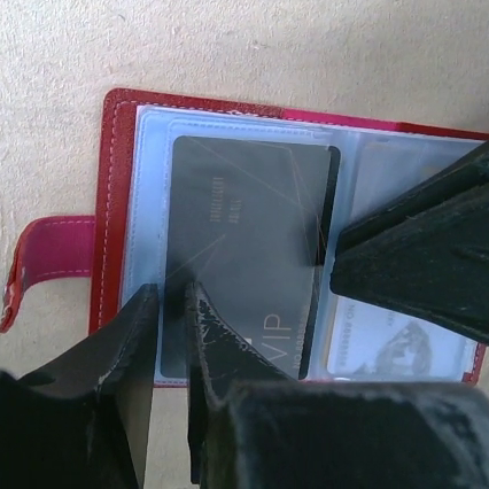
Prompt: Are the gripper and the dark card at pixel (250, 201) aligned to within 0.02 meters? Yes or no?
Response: no

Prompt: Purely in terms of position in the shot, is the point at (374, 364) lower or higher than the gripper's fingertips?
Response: The point at (374, 364) is lower in the shot.

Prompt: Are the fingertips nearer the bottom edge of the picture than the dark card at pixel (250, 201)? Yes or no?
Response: Yes.

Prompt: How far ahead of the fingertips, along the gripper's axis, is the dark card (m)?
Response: Looks like 0.023 meters.

